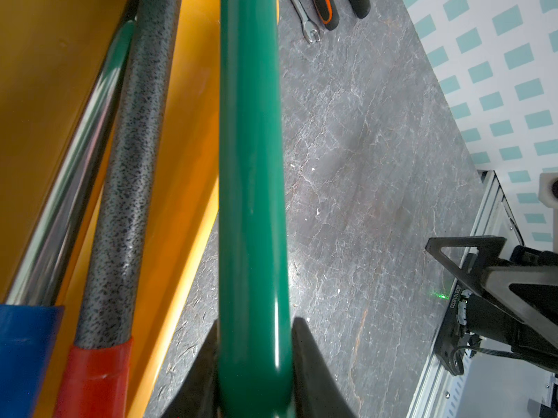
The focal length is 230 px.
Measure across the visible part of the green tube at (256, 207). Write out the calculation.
Real span ≈ 1.9 cm
Endpoints: (219, 209), (284, 207)
Span in pixels = √((284 − 219)² + (209 − 207)²) = 65 px
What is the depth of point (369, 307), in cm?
31.0
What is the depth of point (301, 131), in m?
0.273
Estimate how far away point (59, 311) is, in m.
0.105
